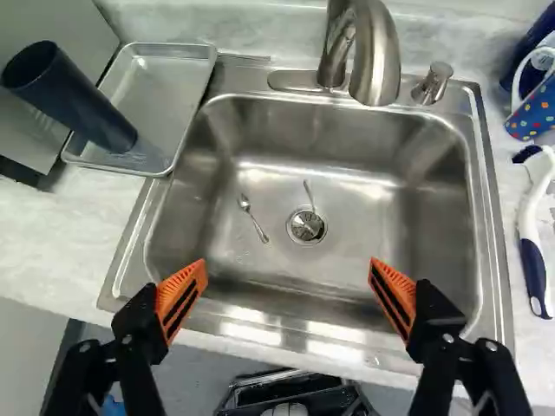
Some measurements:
true width of the drain: 105 mm.
the drain vs the curved brushed-metal faucet farther: The drain.
the shallow rectangular metal tray distance from viewpoint: 457 mm.
